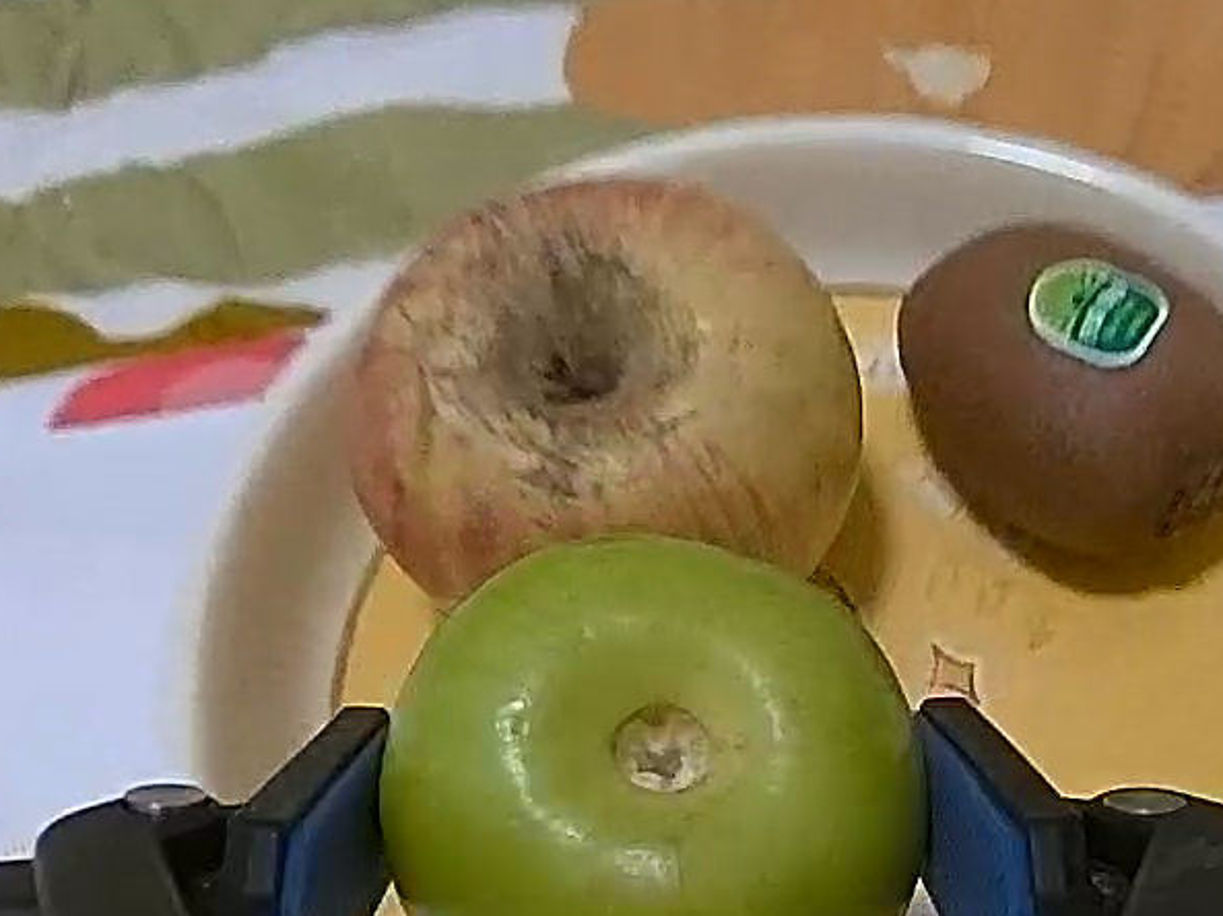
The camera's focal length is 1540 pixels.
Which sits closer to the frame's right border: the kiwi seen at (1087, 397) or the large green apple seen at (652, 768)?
the kiwi
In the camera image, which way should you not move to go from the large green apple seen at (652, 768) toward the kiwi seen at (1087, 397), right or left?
left
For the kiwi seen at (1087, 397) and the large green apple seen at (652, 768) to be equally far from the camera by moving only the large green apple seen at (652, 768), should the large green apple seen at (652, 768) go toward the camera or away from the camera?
away from the camera
